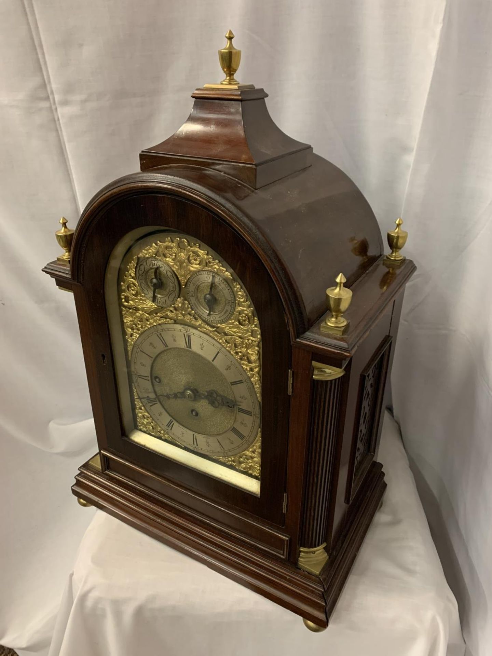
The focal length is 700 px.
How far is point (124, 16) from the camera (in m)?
0.899
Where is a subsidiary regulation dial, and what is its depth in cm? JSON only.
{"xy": [210, 296], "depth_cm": 70.6}
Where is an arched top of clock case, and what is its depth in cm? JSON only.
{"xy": [270, 223], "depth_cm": 65.2}
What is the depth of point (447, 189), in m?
0.891
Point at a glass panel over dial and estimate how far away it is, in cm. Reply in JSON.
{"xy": [186, 354], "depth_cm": 77.0}
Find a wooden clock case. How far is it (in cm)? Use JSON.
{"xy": [299, 395], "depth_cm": 69.5}
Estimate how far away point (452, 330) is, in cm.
96.6
